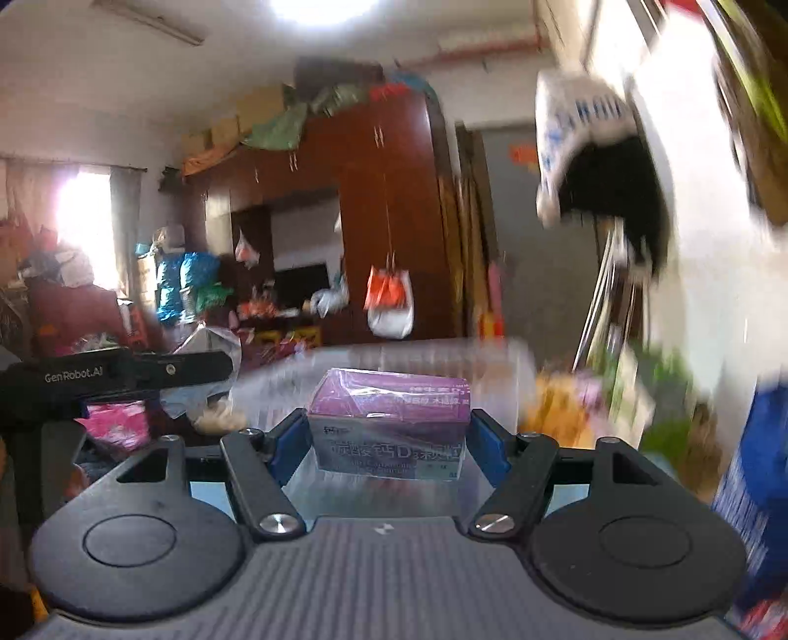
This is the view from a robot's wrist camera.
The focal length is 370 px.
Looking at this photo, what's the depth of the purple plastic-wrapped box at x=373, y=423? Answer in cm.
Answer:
About 11.9 centimetres.
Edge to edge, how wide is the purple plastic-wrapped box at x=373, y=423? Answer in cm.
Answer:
About 5.3 centimetres.
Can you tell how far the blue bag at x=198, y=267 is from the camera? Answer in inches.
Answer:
About 117.8 inches.
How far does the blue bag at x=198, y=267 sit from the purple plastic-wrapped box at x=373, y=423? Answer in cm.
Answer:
About 341.7 centimetres.
